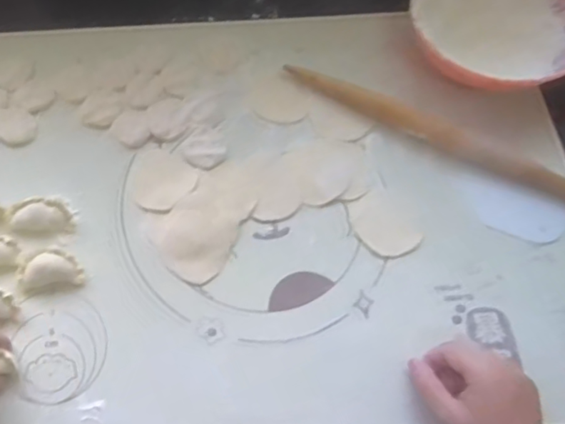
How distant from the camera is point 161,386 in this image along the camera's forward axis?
0.480 m

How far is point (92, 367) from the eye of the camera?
1.548 feet

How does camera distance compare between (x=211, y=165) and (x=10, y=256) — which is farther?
(x=211, y=165)

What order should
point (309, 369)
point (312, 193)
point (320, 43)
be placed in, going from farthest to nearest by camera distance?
point (320, 43)
point (312, 193)
point (309, 369)

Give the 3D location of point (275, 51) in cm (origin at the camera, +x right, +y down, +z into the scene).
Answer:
(-1.1, -18.0, 63.4)

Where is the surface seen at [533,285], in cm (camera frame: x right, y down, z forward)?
(21.8, 6.5, 57.8)

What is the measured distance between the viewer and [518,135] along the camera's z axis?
606 millimetres

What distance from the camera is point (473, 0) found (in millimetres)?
652

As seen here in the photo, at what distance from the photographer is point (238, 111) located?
59.0cm

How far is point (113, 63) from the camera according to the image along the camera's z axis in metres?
0.578

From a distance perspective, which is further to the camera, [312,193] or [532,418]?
[312,193]

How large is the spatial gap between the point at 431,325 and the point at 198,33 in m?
0.383

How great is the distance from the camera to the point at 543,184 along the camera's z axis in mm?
609

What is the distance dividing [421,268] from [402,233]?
36mm

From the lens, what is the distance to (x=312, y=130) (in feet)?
1.964

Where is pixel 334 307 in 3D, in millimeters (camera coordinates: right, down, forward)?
(42, 86, 538)

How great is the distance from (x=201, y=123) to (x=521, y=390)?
1.168ft

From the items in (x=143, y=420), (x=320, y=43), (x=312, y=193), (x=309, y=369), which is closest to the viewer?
(x=143, y=420)

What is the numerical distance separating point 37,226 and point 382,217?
13.01 inches

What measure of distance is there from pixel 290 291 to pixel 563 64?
0.344 meters

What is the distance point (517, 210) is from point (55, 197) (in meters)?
0.442

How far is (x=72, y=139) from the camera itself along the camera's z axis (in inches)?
21.32

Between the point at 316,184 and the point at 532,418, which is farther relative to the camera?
the point at 316,184
